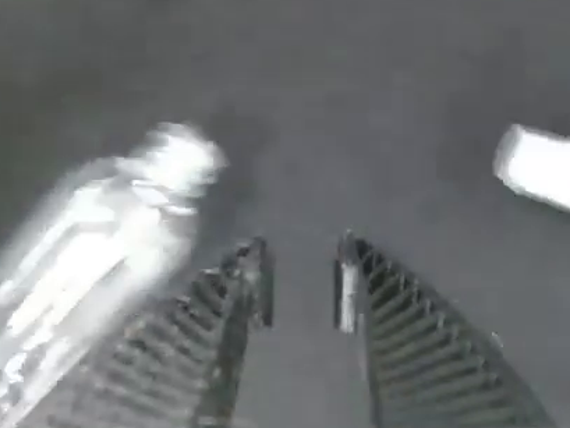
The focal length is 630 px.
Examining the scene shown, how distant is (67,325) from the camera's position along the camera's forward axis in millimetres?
205

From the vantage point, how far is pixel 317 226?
0.669ft

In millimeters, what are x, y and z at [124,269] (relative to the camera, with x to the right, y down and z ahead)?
(-51, 17, 204)

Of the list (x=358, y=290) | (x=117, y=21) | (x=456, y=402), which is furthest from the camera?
(x=117, y=21)

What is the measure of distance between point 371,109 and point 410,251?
4.8 cm

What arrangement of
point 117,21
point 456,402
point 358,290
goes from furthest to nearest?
point 117,21 > point 358,290 > point 456,402

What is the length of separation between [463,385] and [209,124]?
12.8 cm

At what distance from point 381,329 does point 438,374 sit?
0.013m

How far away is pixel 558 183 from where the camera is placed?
0.638 feet

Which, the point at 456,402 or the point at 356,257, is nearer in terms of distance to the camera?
the point at 456,402

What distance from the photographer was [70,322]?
20.5 cm

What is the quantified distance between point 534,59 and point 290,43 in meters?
0.074

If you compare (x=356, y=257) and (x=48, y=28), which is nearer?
(x=356, y=257)

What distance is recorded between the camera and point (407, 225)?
0.202 meters

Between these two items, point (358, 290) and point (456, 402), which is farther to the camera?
point (358, 290)

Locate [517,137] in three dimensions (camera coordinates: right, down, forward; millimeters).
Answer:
(72, -24, 192)

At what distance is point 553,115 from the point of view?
0.190 metres

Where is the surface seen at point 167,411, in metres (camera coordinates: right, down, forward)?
(-0.016, 0.027, 0.088)

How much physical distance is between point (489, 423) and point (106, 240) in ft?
0.480

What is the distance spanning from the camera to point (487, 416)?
3.32 inches

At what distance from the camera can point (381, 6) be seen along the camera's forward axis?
184 mm

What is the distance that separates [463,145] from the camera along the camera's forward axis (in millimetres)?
194
